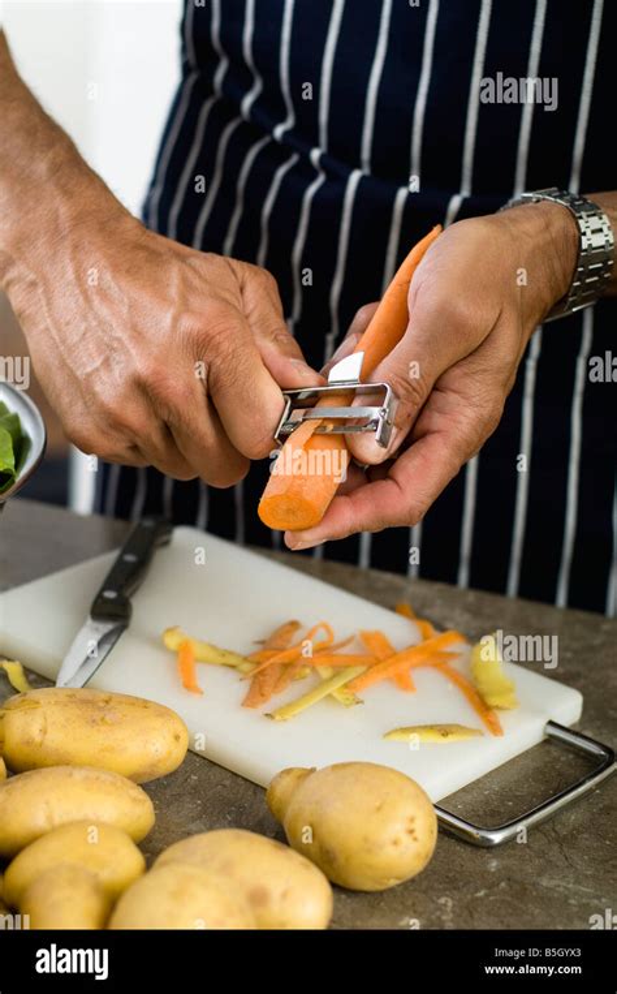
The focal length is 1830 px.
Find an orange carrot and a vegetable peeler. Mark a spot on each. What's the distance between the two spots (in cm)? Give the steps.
Orange carrot: pixel (331, 450), depth ≈ 96.8 cm
Vegetable peeler: pixel (341, 414), depth ≈ 94.3 cm
Difference in the image plane ≈ 1.8 cm
Depth difference = 96.8 - 94.3 = 2.5 cm
Distance = sqrt(difference in the image plane^2 + depth difference^2) = sqrt(1.8^2 + 2.5^2) = 3.1 cm
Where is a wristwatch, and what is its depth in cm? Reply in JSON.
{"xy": [587, 248], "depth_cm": 109.6}
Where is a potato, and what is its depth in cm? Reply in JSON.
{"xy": [260, 876], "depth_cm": 76.4}
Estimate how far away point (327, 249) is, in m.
1.236
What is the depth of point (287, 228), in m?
1.249
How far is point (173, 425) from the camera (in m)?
1.036
